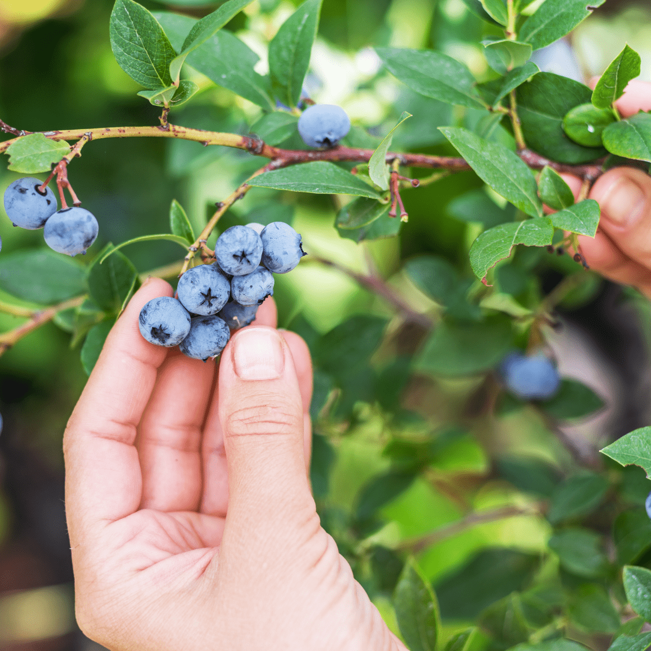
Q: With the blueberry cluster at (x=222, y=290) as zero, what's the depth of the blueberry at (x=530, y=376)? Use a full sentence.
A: The distance from the camera to the blueberry at (x=530, y=376) minus the distance to the blueberry cluster at (x=222, y=290) comes out to 9.1 cm.
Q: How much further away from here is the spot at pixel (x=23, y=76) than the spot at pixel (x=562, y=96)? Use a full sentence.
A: Compared with the spot at pixel (x=562, y=96), the spot at pixel (x=23, y=76) is farther from the lens by 17.3 cm.
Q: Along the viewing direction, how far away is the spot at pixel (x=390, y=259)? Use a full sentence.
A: The z-distance from the camera to the spot at pixel (x=390, y=259) is 39.7 cm.
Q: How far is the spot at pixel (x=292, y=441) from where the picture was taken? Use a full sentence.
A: The depth of the spot at pixel (x=292, y=441) is 19.8 cm.
